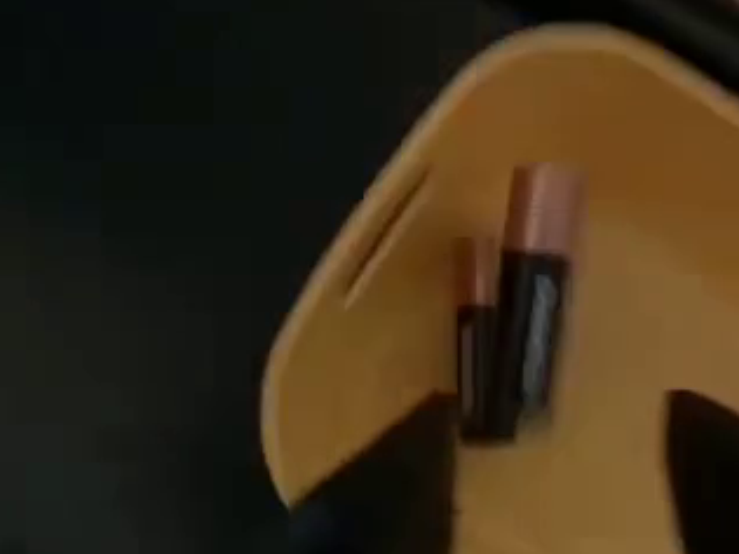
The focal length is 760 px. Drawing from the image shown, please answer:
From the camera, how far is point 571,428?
0.540 ft

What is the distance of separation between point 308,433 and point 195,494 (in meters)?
0.06

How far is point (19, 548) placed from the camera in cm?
18.0

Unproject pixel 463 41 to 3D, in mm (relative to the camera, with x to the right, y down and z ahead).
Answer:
(25, -60, 195)

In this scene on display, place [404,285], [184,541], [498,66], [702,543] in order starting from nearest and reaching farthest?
1. [702,543]
2. [498,66]
3. [404,285]
4. [184,541]

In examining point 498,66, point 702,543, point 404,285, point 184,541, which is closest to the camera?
point 702,543

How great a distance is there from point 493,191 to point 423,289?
0.03 metres

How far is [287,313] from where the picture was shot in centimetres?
18.6

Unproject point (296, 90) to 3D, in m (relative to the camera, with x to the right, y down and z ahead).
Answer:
(-0.017, -0.046, 0.194)

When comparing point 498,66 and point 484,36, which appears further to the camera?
point 484,36

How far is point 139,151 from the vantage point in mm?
193

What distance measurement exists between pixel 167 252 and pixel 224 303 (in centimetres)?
1.8

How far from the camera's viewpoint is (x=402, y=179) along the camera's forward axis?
0.13 metres

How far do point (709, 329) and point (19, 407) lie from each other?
0.518 ft

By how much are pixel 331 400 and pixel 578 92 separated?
0.07 m

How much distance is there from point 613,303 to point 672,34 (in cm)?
7.1

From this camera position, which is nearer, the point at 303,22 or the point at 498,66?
the point at 498,66

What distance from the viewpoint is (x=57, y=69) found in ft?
0.64

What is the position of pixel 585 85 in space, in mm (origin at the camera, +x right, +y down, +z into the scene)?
(40, -35, 137)

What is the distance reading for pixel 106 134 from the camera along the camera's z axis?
0.19 metres

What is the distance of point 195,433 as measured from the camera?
0.600 feet

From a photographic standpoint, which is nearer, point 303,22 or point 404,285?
point 404,285

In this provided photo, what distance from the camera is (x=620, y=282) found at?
6.58 inches
